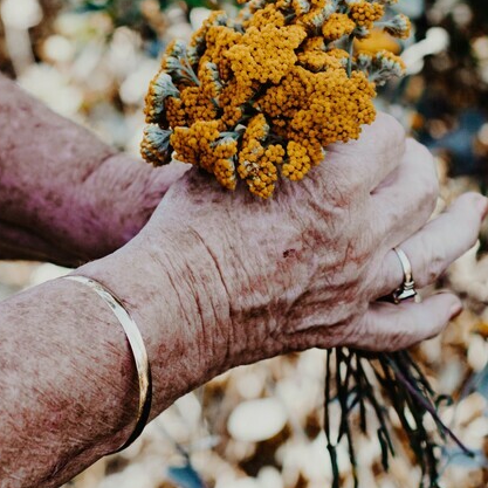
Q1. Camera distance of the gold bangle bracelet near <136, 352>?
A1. Its depth is about 401 mm.

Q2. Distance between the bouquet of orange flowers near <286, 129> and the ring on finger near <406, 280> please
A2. The distance is about 102 mm.

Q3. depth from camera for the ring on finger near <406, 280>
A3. Maybe 480 mm.

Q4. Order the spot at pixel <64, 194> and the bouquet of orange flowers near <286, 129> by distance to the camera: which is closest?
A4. The bouquet of orange flowers near <286, 129> is nearer the lens.

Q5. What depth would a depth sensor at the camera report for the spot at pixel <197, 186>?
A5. 441 mm or so.

